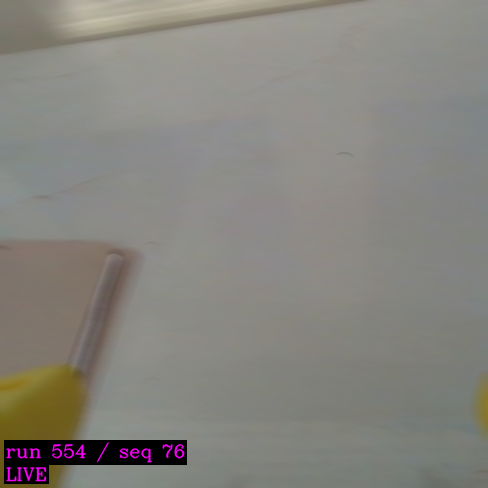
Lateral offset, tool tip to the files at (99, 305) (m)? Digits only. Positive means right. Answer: -0.089
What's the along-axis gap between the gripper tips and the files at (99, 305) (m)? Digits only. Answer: 0.092
